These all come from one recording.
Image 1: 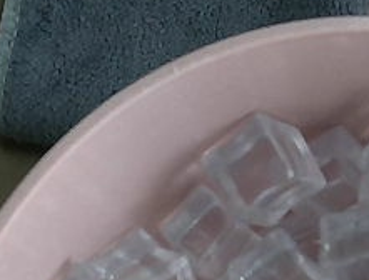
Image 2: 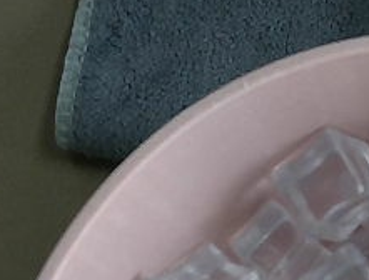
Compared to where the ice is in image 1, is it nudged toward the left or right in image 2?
Right
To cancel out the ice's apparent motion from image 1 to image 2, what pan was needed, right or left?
Right
